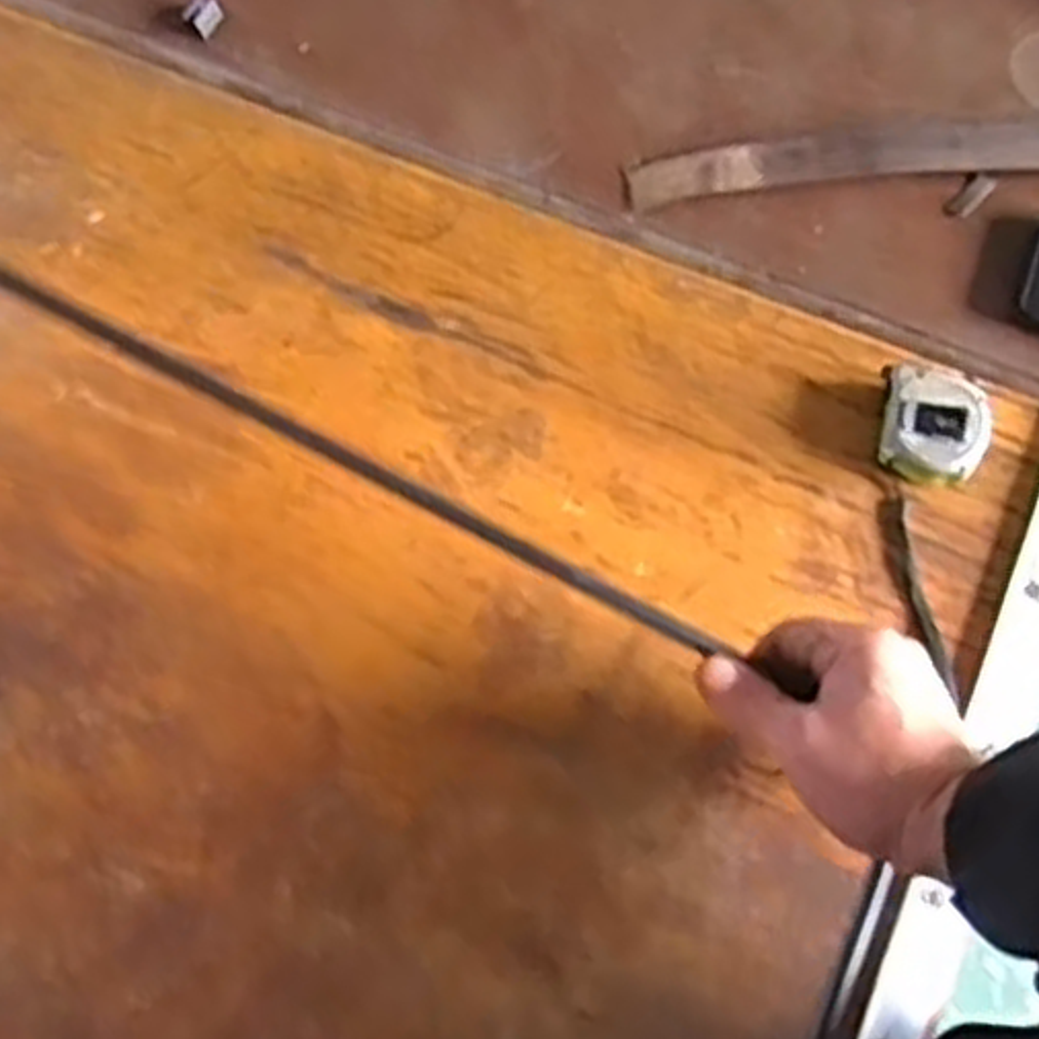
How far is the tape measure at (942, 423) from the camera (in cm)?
76.0
